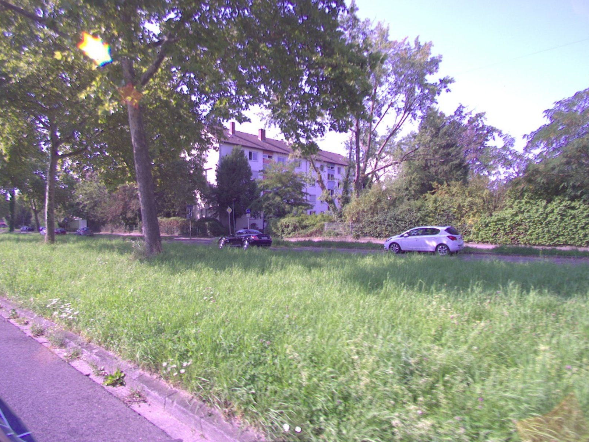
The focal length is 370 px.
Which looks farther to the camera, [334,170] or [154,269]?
[334,170]

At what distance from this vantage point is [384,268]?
763 cm

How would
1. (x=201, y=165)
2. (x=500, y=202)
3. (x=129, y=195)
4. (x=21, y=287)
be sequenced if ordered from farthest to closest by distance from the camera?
(x=129, y=195), (x=201, y=165), (x=500, y=202), (x=21, y=287)

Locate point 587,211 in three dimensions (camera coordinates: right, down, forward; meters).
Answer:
(15.45, -0.50, 19.82)

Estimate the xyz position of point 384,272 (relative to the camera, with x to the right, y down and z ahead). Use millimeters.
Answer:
(1691, 949, 7020)

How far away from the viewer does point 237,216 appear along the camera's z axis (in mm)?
48539

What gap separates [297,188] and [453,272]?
33495 mm

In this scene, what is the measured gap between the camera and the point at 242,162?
48059mm

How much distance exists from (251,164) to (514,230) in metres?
37.9

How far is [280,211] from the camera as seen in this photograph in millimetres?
36751

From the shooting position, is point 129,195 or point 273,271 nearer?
point 273,271

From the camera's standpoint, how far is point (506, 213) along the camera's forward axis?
22.6 m

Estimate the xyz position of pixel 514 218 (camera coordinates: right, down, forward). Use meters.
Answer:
(12.89, -0.11, 21.87)

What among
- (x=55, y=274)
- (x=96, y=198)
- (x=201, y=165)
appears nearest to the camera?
(x=55, y=274)

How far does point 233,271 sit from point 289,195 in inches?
1199

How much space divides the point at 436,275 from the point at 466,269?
1148 mm

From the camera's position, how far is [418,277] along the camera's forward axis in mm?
6289

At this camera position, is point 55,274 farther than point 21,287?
Yes

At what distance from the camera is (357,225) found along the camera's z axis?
29647mm

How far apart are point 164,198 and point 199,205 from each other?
5.25 m

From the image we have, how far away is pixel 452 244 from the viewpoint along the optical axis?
17.8m

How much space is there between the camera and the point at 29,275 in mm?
7895

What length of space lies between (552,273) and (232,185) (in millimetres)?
41412
